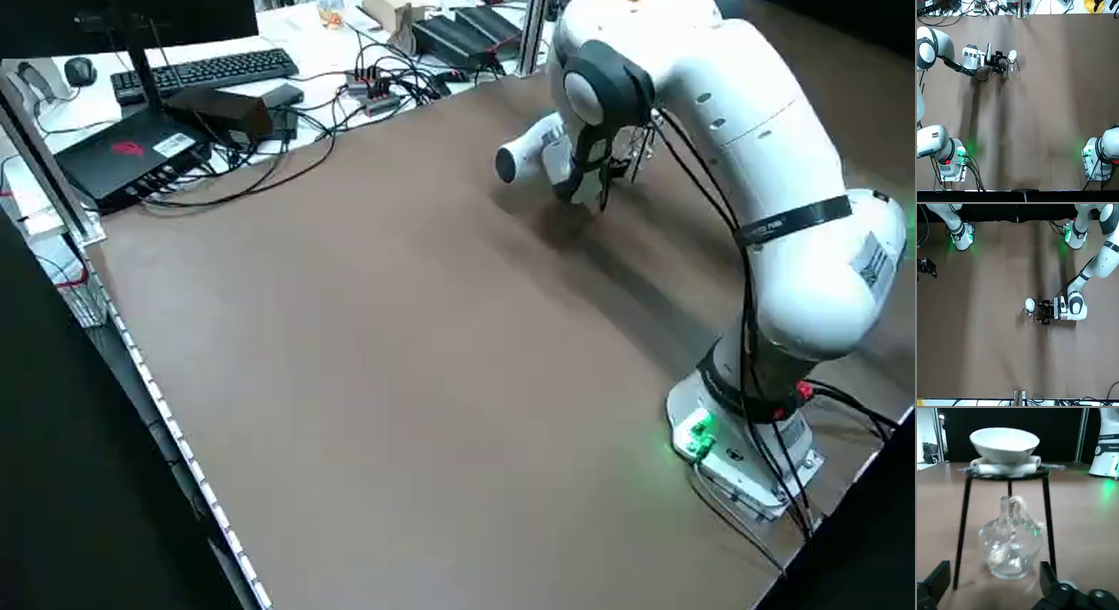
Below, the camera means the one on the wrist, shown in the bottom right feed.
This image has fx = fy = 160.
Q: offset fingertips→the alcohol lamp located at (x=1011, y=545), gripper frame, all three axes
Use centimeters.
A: right 1.5 centimetres, then up 1.2 centimetres, then forward 2.0 centimetres
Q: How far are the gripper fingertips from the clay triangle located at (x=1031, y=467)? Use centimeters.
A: 9.5 centimetres
